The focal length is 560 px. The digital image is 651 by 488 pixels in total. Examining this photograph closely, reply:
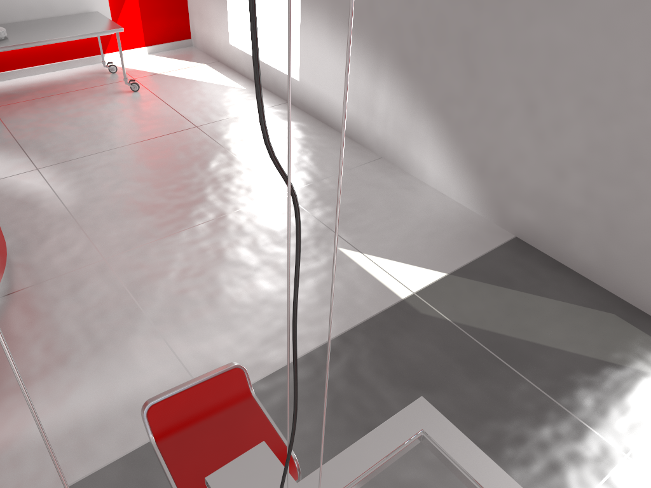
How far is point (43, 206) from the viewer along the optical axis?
4349 millimetres

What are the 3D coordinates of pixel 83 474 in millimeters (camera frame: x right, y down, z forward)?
(-1126, 1073, 2625)

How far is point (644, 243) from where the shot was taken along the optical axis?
352 cm

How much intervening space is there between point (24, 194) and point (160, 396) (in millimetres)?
3224

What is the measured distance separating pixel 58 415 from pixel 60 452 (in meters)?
0.23

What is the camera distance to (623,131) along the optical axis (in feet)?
11.1

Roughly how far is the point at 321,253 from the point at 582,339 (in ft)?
5.83

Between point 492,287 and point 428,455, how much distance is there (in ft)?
7.63

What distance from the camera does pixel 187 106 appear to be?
5.93 m

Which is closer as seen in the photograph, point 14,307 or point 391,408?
point 391,408

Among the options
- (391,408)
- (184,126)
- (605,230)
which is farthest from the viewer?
(184,126)

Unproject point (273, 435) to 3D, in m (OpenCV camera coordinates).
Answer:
(-0.18, 0.67, 1.99)

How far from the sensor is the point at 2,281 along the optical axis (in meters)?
3.64

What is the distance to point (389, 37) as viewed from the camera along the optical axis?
461 centimetres

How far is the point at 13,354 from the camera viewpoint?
125 inches

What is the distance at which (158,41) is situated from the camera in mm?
7164

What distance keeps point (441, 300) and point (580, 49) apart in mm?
1752

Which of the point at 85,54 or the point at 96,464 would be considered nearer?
the point at 96,464

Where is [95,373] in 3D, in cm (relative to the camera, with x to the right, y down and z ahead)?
(-126, 71, 309)

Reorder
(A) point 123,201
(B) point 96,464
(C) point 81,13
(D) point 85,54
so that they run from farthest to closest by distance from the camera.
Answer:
1. (D) point 85,54
2. (C) point 81,13
3. (A) point 123,201
4. (B) point 96,464

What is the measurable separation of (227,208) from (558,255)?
250cm

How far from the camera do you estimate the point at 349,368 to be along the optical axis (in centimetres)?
320

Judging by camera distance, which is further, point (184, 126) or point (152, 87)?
point (152, 87)
